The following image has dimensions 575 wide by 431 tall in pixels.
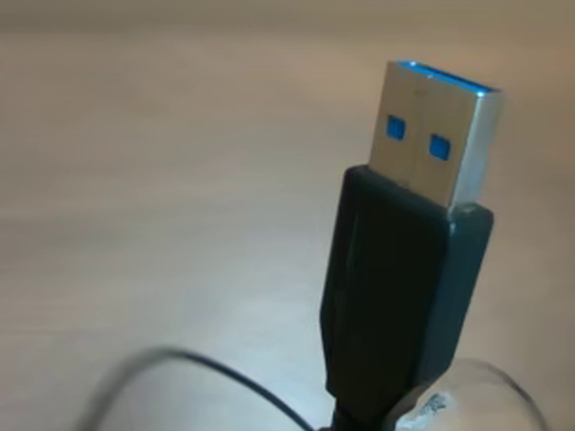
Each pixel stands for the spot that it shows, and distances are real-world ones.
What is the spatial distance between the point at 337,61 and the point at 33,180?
275 mm

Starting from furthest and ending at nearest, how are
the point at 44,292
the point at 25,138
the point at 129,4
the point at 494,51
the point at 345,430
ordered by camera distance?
1. the point at 494,51
2. the point at 129,4
3. the point at 25,138
4. the point at 44,292
5. the point at 345,430

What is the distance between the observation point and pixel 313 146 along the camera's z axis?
0.533 meters

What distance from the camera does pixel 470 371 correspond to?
47.7 cm

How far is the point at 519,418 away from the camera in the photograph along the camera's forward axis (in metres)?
0.468

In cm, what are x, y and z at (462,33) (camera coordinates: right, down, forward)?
(17.7, -18.5, 61.2)

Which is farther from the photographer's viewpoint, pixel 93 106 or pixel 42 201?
pixel 93 106

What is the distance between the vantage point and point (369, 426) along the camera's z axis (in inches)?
3.28

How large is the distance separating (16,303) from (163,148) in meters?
0.157

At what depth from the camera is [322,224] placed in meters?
0.506

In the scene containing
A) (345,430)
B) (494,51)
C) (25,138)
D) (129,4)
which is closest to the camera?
(345,430)

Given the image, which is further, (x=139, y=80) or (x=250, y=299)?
(x=139, y=80)

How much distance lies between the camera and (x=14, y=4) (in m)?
0.514

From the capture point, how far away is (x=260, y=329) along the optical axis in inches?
18.30

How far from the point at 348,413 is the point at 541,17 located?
63.0 centimetres

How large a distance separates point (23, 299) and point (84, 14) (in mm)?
237

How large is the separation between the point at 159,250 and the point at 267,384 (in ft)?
0.422

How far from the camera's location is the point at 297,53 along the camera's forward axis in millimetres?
568

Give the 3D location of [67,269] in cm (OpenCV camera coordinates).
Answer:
(-15.5, 3.9, 46.1)

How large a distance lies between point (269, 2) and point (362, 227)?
502mm

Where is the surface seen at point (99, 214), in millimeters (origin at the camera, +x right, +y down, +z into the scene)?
(-138, 0, 480)

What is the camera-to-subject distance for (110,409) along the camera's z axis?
0.429 m

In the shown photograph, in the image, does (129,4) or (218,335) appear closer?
(218,335)
